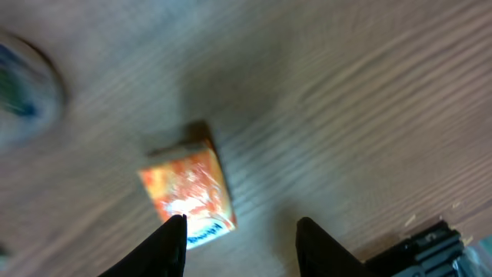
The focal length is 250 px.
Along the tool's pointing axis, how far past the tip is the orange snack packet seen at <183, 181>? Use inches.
2.8 in.
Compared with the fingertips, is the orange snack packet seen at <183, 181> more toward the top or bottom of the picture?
Top.
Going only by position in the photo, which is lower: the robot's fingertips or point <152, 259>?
Point <152, 259>.
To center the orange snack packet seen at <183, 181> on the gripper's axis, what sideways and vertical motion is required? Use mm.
Left 42 mm, then down 28 mm.
